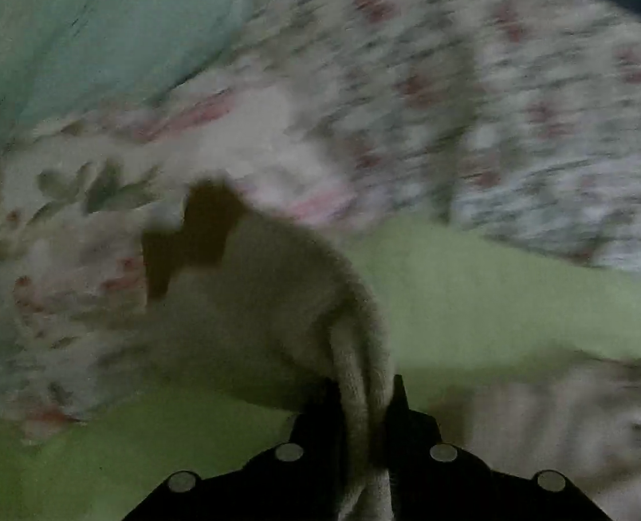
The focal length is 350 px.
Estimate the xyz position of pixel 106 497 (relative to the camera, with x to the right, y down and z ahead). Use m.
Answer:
(-0.158, 0.157, 0.172)

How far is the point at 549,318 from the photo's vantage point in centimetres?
30.9

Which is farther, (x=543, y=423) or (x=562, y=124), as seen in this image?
(x=562, y=124)

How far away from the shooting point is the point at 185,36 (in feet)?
0.936

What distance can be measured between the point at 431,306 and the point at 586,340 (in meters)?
0.180

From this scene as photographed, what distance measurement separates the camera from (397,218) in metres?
0.405

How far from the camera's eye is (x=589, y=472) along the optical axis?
18.1cm

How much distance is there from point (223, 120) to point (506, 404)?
353 mm

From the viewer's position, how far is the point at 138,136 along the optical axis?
26.4cm

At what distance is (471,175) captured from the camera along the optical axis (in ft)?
1.261

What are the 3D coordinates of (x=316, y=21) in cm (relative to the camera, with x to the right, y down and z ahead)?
(-1.5, -28.8, 35.6)

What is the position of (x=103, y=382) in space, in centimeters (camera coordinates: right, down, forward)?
(-18.0, 9.2, 23.6)

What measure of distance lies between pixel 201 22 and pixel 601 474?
55.9 centimetres

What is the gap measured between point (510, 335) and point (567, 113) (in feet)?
0.837

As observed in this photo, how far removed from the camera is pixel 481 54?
1.000ft

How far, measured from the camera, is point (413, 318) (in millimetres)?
306

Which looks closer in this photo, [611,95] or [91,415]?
[91,415]

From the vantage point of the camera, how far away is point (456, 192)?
16.01 inches

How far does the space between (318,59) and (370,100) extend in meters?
0.082

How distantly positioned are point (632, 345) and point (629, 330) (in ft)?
0.075

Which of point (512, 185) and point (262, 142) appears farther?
point (512, 185)
